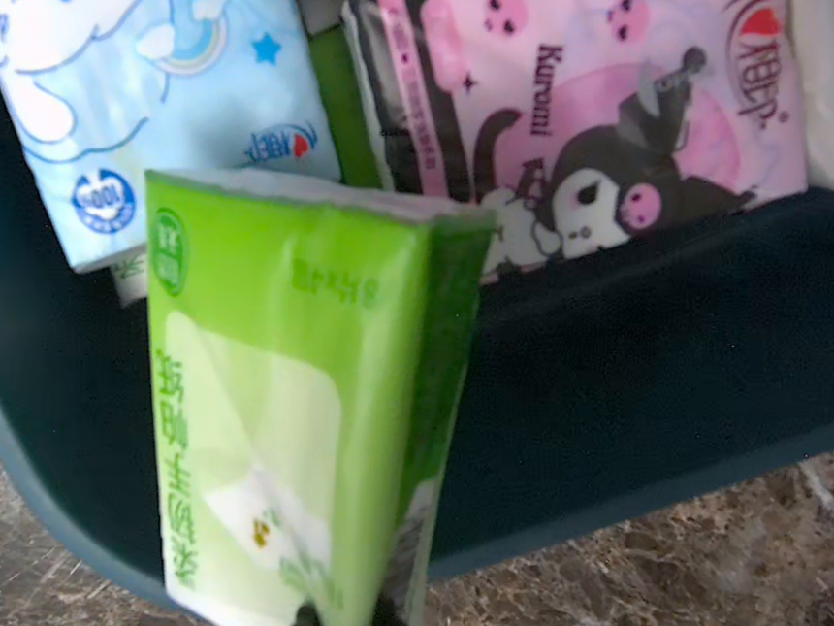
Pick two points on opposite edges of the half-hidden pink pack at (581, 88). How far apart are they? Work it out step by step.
Physical span ≈ 7.1 cm
Opposite edges: (382, 146), (788, 28)
Apparent span = √((788 - 382)² + (146 - 28)²) = 423 px
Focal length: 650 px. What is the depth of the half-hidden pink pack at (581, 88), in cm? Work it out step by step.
Distance from the camera = focal length × physical span / apparent span = 650 × 7.1 / 423 = 10.9 cm
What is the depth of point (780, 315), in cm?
14.9
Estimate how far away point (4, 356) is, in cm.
11.9
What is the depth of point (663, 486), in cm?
12.3
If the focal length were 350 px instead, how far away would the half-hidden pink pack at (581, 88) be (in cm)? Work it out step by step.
Distance from the camera = focal length × physical span / apparent span = 350 × 7.1 / 423 = 5.9 cm
